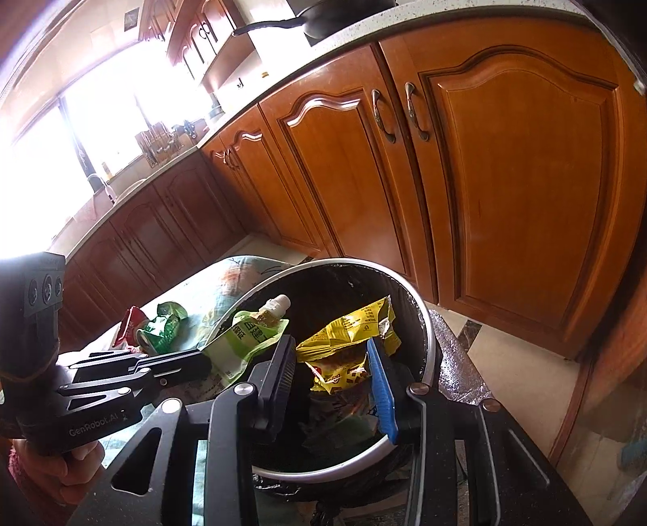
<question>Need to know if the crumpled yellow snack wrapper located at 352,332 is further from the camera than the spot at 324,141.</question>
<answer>no</answer>
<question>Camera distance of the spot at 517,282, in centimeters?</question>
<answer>41.3 cm</answer>
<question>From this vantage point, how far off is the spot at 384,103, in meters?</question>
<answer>0.359 m</answer>
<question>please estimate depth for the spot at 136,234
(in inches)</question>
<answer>44.5 in</answer>
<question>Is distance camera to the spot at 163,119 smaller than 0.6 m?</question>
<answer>no</answer>
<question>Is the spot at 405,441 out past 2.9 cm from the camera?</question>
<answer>yes</answer>
